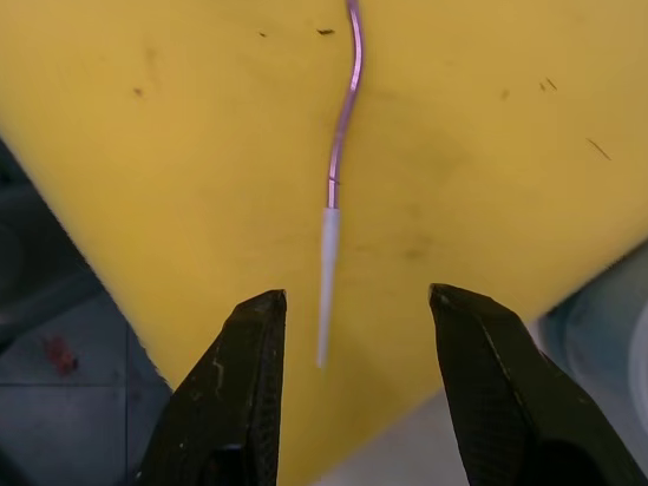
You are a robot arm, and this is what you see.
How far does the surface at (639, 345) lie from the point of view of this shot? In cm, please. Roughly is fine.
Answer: 12 cm.
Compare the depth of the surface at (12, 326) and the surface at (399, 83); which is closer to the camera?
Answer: The surface at (399, 83).
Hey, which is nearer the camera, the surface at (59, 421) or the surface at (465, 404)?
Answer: The surface at (465, 404).
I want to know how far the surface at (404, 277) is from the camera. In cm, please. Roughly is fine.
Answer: 14 cm.
